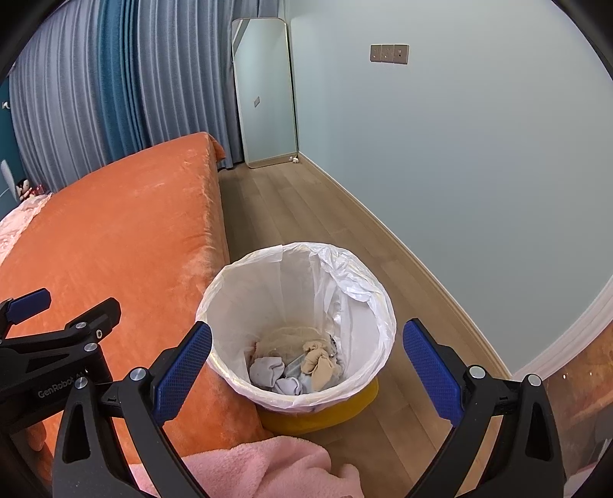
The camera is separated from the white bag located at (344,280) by 36.0 cm.
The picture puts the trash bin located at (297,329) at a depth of 48.3 cm.
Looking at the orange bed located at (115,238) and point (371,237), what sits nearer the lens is the orange bed located at (115,238).
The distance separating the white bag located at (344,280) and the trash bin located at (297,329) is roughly 18.6 cm.
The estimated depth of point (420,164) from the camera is 82.9 cm.
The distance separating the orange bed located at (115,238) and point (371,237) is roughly 113.5 cm.
